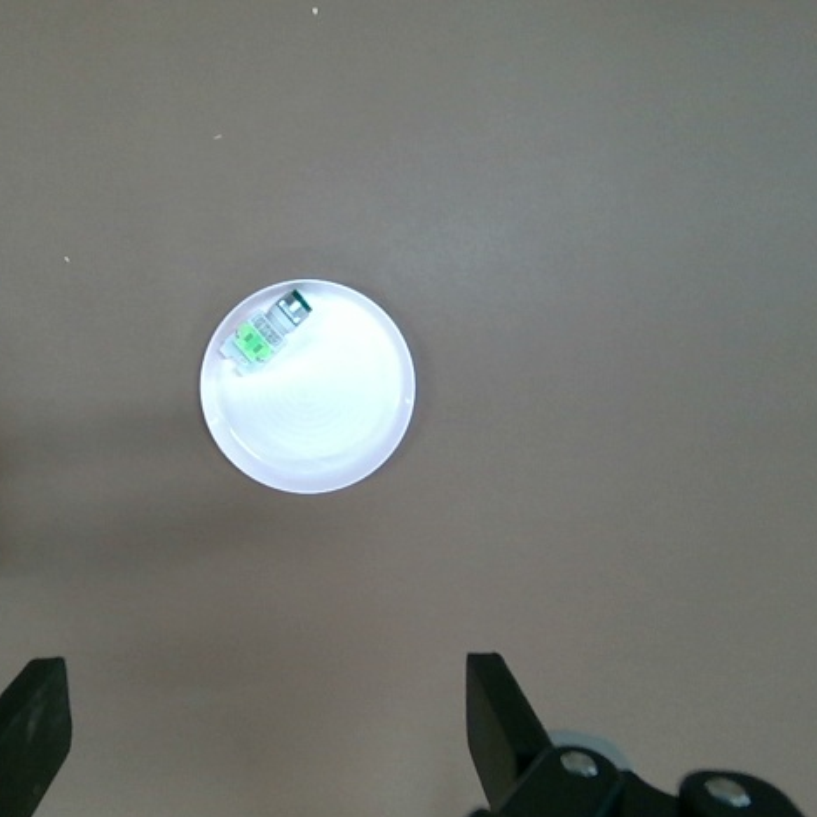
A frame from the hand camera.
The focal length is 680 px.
To bring the tool in line with the pink plate at (x=329, y=430), nudge it right.
Along the gripper's pointing direction, the pink plate at (x=329, y=430) lies ahead of the fingertips by 439 mm.
